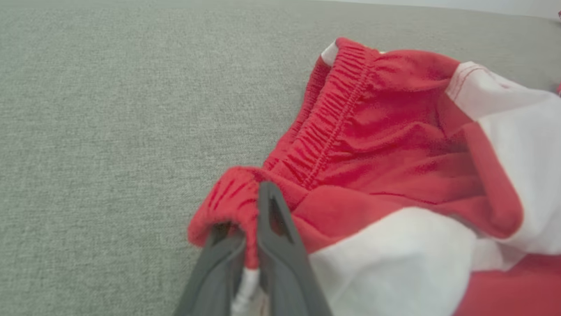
camera-to-pixel x=237, y=43 distance (centimeters) = 27
true distance pixel x=73, y=307 to pixel x=237, y=43 (centimeters) = 21
3D dist pixel x=454, y=139 to pixel x=556, y=12 (centimeters) = 78
more distant of pixel x=408, y=132 / pixel x=24, y=299 = pixel x=408, y=132
distance from camera to pixel x=73, y=307 (centimeters) = 11
larger camera distance pixel x=454, y=139 or pixel x=556, y=12 = pixel x=556, y=12
estimated depth of pixel x=89, y=252 (centimeters) = 13
